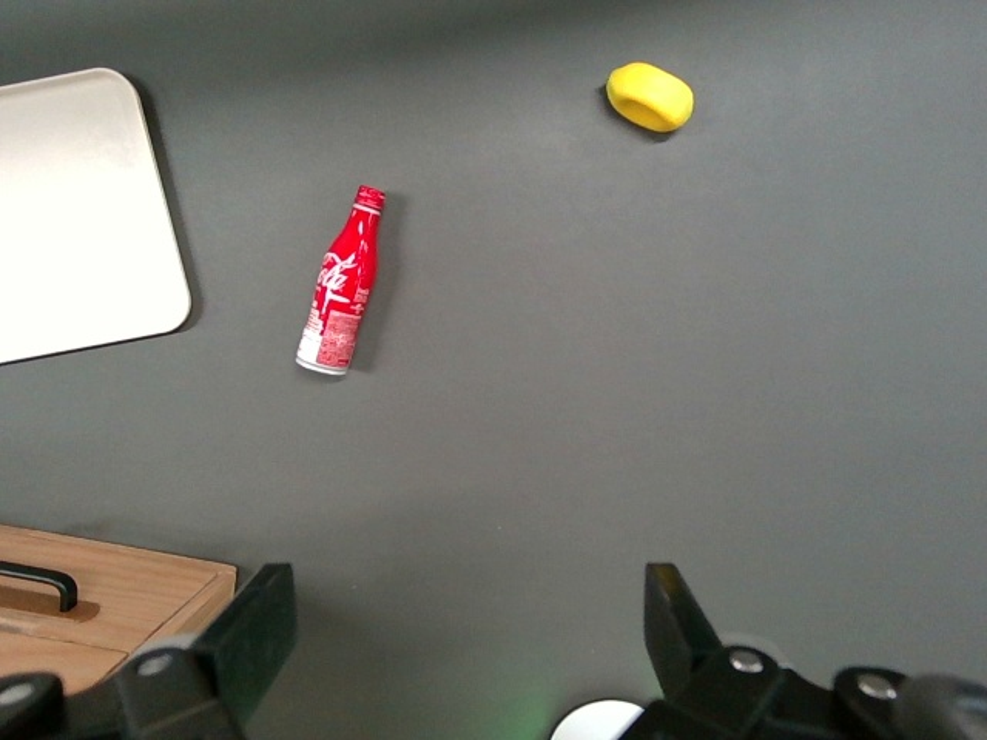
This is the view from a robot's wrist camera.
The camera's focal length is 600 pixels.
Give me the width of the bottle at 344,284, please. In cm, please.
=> 5.3 centimeters.
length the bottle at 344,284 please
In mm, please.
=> 187 millimeters.
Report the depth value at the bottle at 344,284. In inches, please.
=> 22.7 inches.
